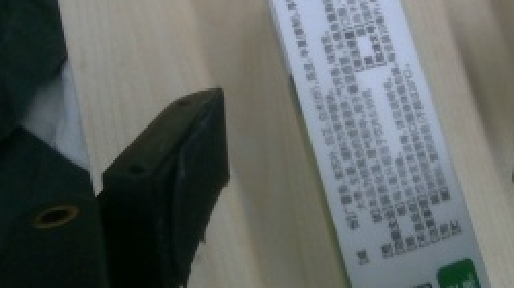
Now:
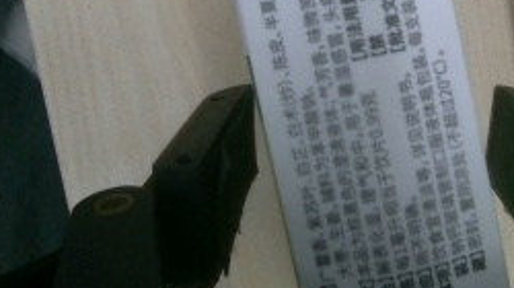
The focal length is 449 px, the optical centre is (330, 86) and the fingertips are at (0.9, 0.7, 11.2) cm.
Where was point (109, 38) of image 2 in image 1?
[143, 101]
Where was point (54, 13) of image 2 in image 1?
[97, 84]
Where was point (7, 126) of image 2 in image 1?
[23, 199]
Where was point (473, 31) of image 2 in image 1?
[435, 78]
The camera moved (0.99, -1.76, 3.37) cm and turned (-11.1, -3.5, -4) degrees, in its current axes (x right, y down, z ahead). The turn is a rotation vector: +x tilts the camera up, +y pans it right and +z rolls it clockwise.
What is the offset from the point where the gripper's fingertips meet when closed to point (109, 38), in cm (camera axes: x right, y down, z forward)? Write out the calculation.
Match in image 1: (143, 101)
Lens distortion: small
With the camera's turn undone = (143, 101) rotated by (11.1, 3.5, 4) degrees = (174, 2)
Shift in x = 174 - 109 = 65 px
Pixels from centre = 174 - 330 = -156 px
Depth = (focal length * move right - pixels from centre * move ahead) / shift = (449 * 0.99 - (-156) * 3.37) / 65 = (444.51 - (-525.72)) / 65 = 970.23 / 65 = 14.9 cm
Right of the camera = (x - centre x) * depth / focal length = (109 - 330) * 14.9 / 449 = -7.3 cm
Down from the camera = (y - centre y) * depth / focal length = (38 - 86) * 14.9 / 449 = -1.6 cm
From the fingertips = (right, down, depth) - fingertips = (-7.3, -1.6, 14.9) - (0.9, 0.7, 11.2) = (-8.2, -2.3, 3.7) cm
Between the fingers? no
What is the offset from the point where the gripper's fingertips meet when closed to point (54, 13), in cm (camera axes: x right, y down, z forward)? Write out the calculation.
Match in image 1: (97, 84)
Lens distortion: small
With the camera's turn undone = (97, 84) rotated by (11.1, 3.5, 4) degrees = (130, -18)
Shift in x = 130 - 54 = 76 px
Pixels from centre = 130 - 330 = -200 px
Depth = (focal length * move right - pixels from centre * move ahead) / shift = (449 * 0.99 - (-200) * 3.37) / 76 = (444.51 - (-674)) / 76 = 1118.51 / 76 = 14.7 cm
Right of the camera = (x - centre x) * depth / focal length = (54 - 330) * 14.7 / 449 = -9.0 cm
Down from the camera = (y - centre y) * depth / focal length = (13 - 86) * 14.7 / 449 = -2.4 cm
From the fingertips = (right, down, depth) - fingertips = (-9.0, -2.4, 14.7) - (0.9, 0.7, 11.2) = (-9.9, -3.1, 3.5) cm
Between the fingers? no
